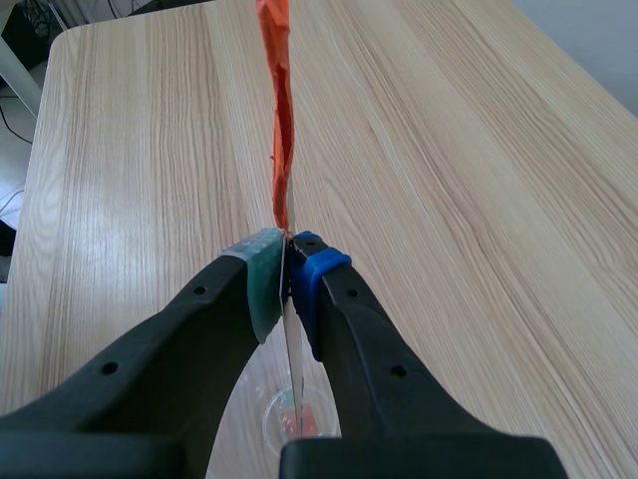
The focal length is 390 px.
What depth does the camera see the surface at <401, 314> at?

About 29.5 centimeters.

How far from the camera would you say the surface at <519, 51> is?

About 46.0 centimeters.

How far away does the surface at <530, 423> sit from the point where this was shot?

About 25.1 centimeters.

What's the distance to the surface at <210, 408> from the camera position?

About 8.7 centimeters.

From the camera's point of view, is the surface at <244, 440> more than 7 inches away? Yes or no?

Yes.

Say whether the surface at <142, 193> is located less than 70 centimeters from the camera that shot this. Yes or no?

Yes.

